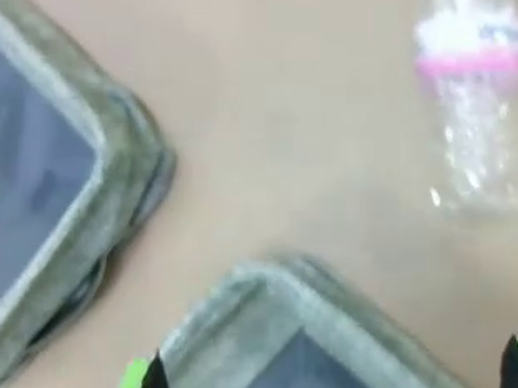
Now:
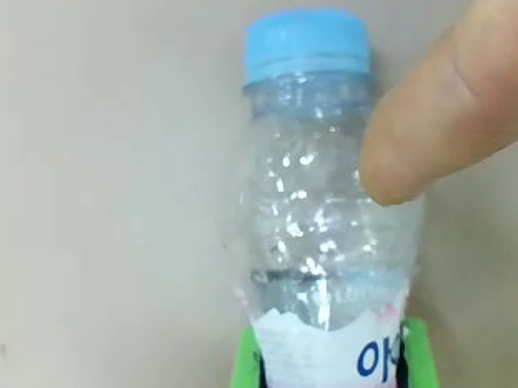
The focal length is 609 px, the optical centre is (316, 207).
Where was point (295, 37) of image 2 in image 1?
out of view
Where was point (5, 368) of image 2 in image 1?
[289, 90]
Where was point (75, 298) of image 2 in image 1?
[339, 49]
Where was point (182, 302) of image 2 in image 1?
[398, 50]
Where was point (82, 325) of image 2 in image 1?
[341, 63]
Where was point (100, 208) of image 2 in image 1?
[356, 5]
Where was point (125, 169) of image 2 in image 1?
out of view
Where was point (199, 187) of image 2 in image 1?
out of view
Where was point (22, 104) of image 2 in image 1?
out of view
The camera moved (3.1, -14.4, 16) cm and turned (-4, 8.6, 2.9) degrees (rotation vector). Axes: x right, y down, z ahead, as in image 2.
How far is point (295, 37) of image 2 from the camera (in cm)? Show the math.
In image 1: out of view, so can't triangulate
Depth by eye ≈ 13.0 cm
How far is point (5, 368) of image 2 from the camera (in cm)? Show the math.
In image 1: (289, 90)
Lens distortion: too large to triangulate
Depth by eye ≈ 17.9 cm
